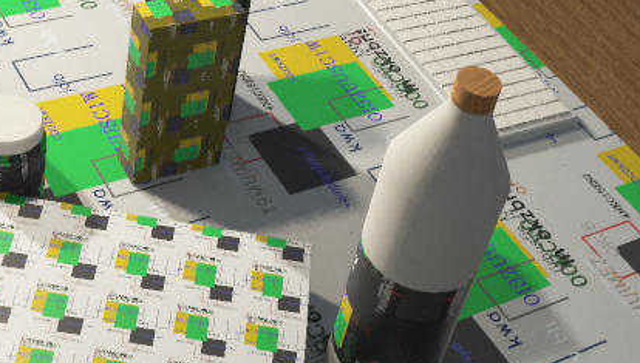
### Please tell me the depth of the keyboard at (x=422, y=13) as seen from the camera. Spell it out.
One hundred thirty-four centimetres.

### please estimate depth for the box at (x=98, y=340)
Spell it out.
Eighty-nine centimetres.

### What is the depth value of the surface at (x=314, y=354)? Spell it out.
Ninety-nine centimetres.

### Work out how far the surface at (x=445, y=73) is from the camera's viewpoint. Spell it out.
One hundred twenty-seven centimetres.

### Depth of the surface at (x=319, y=172) from the viewer? Spell it out.
One hundred fifteen centimetres.

### Depth comparison between the surface at (x=291, y=56) and the surface at (x=207, y=64): which is farther?
The surface at (x=291, y=56).

### How far is the surface at (x=78, y=195) from me, looking through this camera? Spell it out.
One hundred seven centimetres.

### From the camera, how far is the surface at (x=510, y=221)? Spell it out.
One hundred fifteen centimetres.

